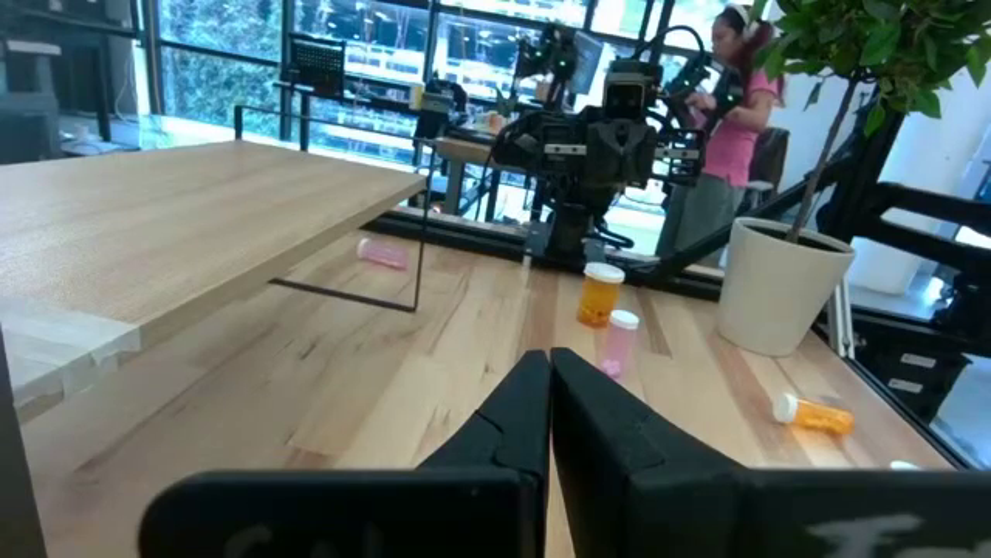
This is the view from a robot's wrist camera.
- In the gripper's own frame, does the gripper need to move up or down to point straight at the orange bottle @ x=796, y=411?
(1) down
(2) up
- 1
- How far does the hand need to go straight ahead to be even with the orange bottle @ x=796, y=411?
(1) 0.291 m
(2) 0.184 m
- 1
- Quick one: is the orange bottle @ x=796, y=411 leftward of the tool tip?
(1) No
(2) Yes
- 1
